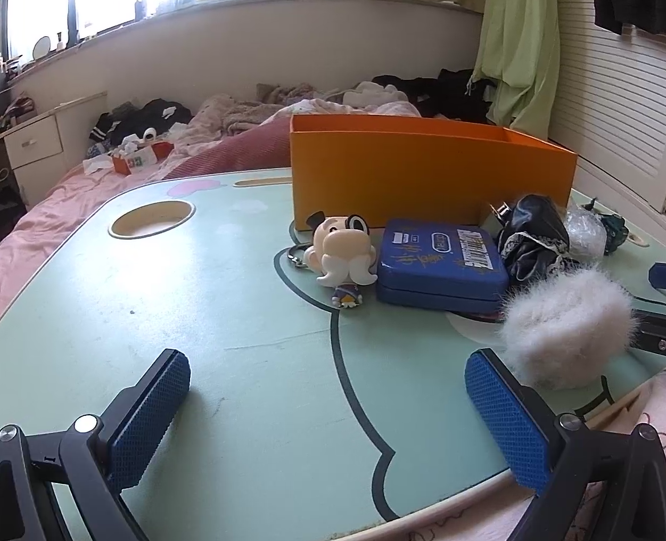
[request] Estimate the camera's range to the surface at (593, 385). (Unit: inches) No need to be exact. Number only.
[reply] 4
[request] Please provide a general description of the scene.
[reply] A pale green table with a dark curved line printed on it holds an orange box, a blue case, a small cartoon-like figure, a fluffy white ball and several other small items. Behind it is an untidy bed with pink bedding and scattered clothes, beside a white cabinet and a green hanging cloth. Two gripper fingers with blue pads extend into the foreground.
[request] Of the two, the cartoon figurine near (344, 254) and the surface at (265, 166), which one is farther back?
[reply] surface at (265, 166)
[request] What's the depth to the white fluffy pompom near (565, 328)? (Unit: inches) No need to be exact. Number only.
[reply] 4
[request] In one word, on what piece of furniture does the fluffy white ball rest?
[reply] Table
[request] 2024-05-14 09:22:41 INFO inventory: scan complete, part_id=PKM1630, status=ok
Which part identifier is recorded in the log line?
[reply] PKM1630
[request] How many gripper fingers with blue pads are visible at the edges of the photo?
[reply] Two fingers
